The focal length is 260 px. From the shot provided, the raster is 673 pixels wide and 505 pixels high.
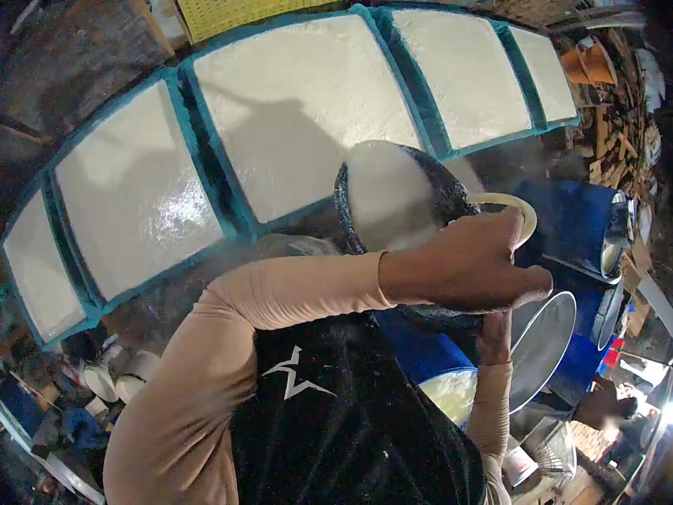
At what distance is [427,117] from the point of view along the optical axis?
0.596 meters

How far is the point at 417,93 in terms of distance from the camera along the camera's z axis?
57.8cm

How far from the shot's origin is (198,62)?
0.432 metres

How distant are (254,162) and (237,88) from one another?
0.638 feet

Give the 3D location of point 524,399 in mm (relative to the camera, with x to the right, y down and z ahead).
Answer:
(1470, 1137, 1347)

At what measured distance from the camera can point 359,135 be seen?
1.905ft

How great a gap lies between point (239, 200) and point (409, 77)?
0.556m

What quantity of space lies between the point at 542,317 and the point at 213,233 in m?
1.818

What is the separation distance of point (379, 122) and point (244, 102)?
33.4 cm

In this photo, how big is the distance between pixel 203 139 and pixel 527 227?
62.3 cm

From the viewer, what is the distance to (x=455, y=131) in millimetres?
620

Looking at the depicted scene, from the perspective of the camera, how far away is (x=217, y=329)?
8.11 inches

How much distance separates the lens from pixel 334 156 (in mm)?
581

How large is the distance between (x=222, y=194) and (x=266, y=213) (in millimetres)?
114

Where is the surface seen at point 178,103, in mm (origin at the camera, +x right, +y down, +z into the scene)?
(-375, -357, 452)

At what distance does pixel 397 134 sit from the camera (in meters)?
0.598

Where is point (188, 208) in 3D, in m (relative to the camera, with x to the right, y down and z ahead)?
(-0.354, -0.104, 0.535)

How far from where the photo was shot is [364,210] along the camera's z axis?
49.5cm
